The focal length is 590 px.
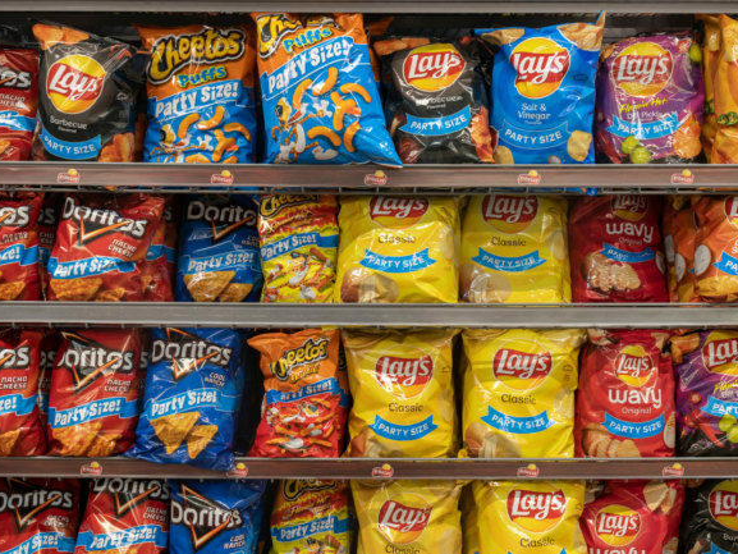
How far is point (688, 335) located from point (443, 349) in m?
0.73

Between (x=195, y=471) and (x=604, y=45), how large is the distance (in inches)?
71.7

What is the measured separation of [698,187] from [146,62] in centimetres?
160

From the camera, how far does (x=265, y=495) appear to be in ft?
6.54

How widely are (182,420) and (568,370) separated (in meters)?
1.12

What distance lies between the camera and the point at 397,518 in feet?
5.66

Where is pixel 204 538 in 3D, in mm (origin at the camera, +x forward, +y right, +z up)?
(1726, -485, -767)

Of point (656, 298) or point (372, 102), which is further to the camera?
point (656, 298)

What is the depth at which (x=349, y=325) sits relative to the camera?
162 cm

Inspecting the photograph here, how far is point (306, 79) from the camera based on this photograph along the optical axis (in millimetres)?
1530

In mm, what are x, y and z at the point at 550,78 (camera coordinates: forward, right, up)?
(1599, 489, 534)

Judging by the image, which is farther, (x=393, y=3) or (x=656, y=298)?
(x=656, y=298)

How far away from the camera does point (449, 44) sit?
167 centimetres

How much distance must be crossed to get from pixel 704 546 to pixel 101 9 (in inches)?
90.5

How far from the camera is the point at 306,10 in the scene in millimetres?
1560

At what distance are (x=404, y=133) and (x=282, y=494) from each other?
3.78 feet

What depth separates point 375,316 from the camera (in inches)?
63.4

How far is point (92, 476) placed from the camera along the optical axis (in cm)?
166

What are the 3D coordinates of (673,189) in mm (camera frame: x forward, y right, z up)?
(1689, 863, 247)

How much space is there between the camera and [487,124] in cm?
168
